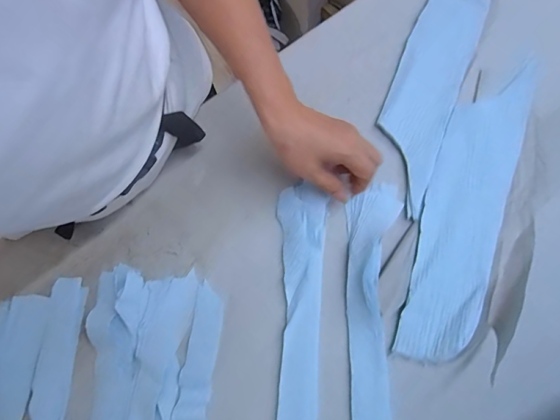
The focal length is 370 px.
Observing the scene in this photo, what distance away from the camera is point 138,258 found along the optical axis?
454 mm

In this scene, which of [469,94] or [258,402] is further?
[469,94]

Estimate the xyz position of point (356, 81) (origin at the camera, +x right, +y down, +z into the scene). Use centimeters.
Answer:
(10.7, -18.0, 51.9)

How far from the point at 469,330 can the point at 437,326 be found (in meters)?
0.032

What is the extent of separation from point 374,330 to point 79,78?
35.4 centimetres

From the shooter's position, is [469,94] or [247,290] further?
[469,94]

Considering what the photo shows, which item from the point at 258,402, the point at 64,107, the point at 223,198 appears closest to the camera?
the point at 64,107

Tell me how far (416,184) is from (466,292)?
13.5 centimetres

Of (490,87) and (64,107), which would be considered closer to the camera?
(64,107)

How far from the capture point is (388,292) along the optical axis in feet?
1.323

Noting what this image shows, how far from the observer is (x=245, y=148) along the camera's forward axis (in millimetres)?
489

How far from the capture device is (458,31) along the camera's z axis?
0.517 meters

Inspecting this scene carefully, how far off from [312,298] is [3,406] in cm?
35.4

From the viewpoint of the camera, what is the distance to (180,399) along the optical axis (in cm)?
39.2

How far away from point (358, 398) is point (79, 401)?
302 mm

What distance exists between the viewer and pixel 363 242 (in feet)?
1.376

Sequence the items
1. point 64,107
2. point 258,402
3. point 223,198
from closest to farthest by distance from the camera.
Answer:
1. point 64,107
2. point 258,402
3. point 223,198

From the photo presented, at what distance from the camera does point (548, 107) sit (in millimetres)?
637

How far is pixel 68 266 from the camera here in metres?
0.458

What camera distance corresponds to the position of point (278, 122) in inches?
14.72

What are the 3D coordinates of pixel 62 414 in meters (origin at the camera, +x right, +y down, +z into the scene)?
(-0.235, 0.221, 0.401)

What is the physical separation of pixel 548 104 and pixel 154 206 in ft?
2.205

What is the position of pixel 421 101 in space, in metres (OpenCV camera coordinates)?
(0.188, -0.144, 0.492)
